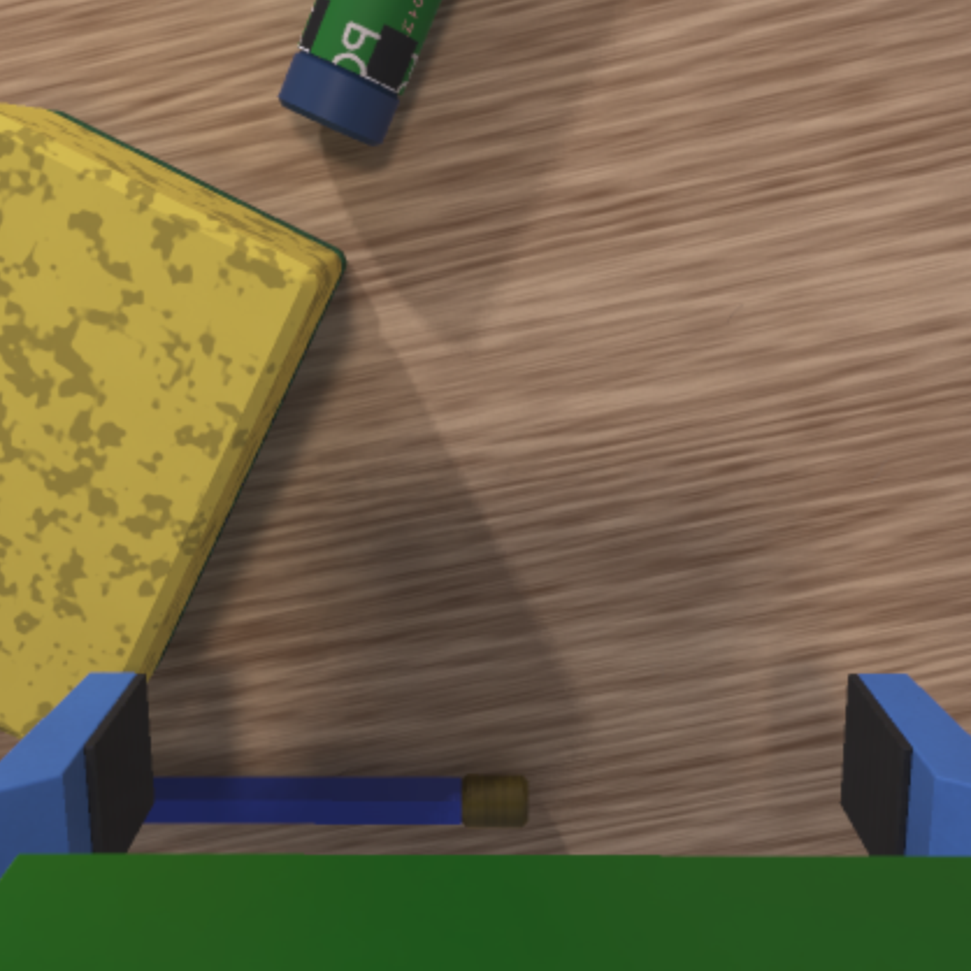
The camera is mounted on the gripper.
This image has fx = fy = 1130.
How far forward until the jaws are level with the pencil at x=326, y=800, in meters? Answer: 0.044 meters from the fingertips.
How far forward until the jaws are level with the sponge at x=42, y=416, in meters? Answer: 0.013 meters from the fingertips.
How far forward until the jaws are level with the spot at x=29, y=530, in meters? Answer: 0.013 meters from the fingertips.
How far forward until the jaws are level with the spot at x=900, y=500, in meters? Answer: 0.053 meters from the fingertips.
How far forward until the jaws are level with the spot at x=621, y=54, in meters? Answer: 0.051 meters from the fingertips.
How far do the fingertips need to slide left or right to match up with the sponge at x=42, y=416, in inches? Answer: 2.6 inches left to line up with the sponge at x=42, y=416.
